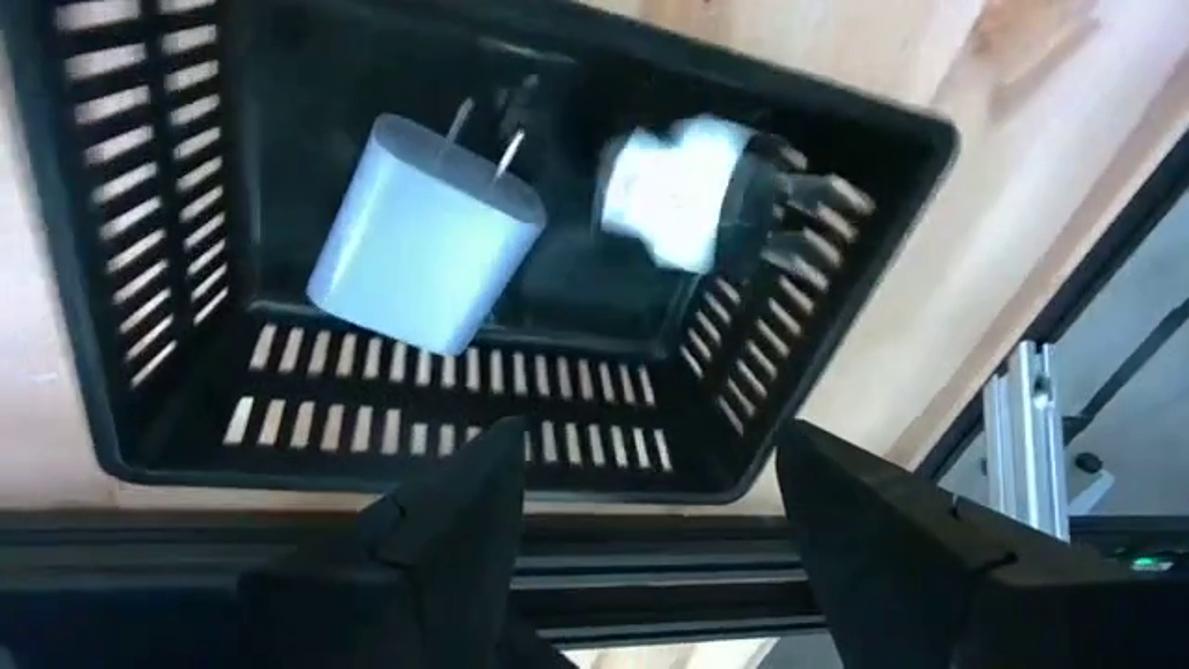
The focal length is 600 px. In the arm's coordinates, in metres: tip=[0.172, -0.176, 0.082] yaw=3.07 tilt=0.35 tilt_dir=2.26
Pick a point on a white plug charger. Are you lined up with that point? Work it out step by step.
White plug charger: pixel (418, 235)
Going straight down, the gripper lands at: (567, 256)
Offset right in the picture: about -0.039 m
Offset up in the picture: about 0.021 m
Picture right, in the arm's axes = (cos(yaw), sin(yaw)) = (cos(3.07), sin(3.07)) = (-0.997, 0.072)
Picture up, in the arm's axes = (-sin(yaw), cos(yaw)) = (-0.072, -0.997)
Move = offset right * picture right + offset up * picture up = -0.039 * (-0.997, 0.072) + 0.021 * (-0.072, -0.997) = (0.037, -0.024) m
Goal = tip + move = (0.172, -0.176) + (0.037, -0.024) = (0.209, -0.200) m
Distance to move = sqrt(0.037^2 + (-0.024)^2) = 0.044 m
Lined up (within 0.02 m)? 0.044 >= 0.02, so no
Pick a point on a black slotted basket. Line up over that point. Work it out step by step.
Black slotted basket: pixel (168, 402)
Going straight down, the gripper lands at: (567, 256)
Offset right in the picture: about -0.098 m
Offset up in the picture: about -0.008 m
Picture right, in the arm's axes = (cos(yaw), sin(yaw)) = (cos(3.07), sin(3.07)) = (-0.997, 0.072)
Picture up, in the arm's axes = (-sin(yaw), cos(yaw)) = (-0.072, -0.997)
Move = offset right * picture right + offset up * picture up = -0.098 * (-0.997, 0.072) + (-0.008) * (-0.072, -0.997) = (0.098, 0.001) m
Goal = tip + move = (0.172, -0.176) + (0.098, 0.001) = (0.270, -0.175) m
Distance to move = sqrt(0.098^2 + 0.001^2) = 0.098 m
Lined up before the move (within 0.02 m)? 0.098 >= 0.02, so no
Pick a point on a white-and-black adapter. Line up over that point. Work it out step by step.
White-and-black adapter: pixel (688, 186)
Going straight down, the gripper lands at: (567, 256)
Offset right in the picture: about 0.022 m
Offset up in the picture: about 0.029 m
Picture right, in the arm's axes = (cos(yaw), sin(yaw)) = (cos(3.07), sin(3.07)) = (-0.997, 0.072)
Picture up, in the arm's axes = (-sin(yaw), cos(yaw)) = (-0.072, -0.997)
Move = offset right * picture right + offset up * picture up = 0.022 * (-0.997, 0.072) + 0.029 * (-0.072, -0.997) = (-0.024, -0.027) m
Goal = tip + move = (0.172, -0.176) + (-0.024, -0.027) = (0.148, -0.203) m
Distance to move = sqrt((-0.024)^2 + (-0.027)^2) = 0.036 m
Lined up before the move (within 0.02 m)? 0.036 >= 0.02, so no
